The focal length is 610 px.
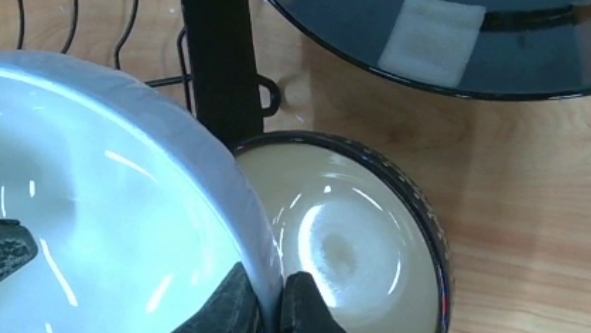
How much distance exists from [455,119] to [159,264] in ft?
0.443

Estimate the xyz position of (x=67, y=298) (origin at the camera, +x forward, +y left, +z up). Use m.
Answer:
(0.173, 0.066, -0.038)

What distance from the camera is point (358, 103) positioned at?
0.851ft

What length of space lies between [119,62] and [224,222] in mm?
208

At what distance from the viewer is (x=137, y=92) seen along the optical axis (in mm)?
124

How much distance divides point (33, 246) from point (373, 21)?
0.122 m

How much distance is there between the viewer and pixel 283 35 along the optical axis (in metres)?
0.269

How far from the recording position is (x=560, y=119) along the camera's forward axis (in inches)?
8.92

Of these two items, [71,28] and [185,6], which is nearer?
[185,6]

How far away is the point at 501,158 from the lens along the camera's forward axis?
23.8 centimetres

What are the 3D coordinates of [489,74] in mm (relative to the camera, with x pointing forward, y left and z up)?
(180, -57, 27)

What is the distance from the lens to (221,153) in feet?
0.406

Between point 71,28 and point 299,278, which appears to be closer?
point 299,278

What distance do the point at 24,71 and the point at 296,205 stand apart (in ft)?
0.427

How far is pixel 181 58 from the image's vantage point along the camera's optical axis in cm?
27.9

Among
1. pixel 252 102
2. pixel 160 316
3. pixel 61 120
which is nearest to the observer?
pixel 61 120

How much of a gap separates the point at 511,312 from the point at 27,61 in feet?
0.672

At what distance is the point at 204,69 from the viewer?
214 mm

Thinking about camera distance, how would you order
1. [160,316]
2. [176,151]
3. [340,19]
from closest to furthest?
[176,151] → [160,316] → [340,19]

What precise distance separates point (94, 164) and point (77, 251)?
1.13 inches

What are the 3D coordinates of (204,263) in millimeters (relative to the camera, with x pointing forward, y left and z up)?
(161, 24, -26)

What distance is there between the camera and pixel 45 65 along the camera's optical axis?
11.9 centimetres

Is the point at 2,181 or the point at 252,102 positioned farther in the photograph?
the point at 252,102
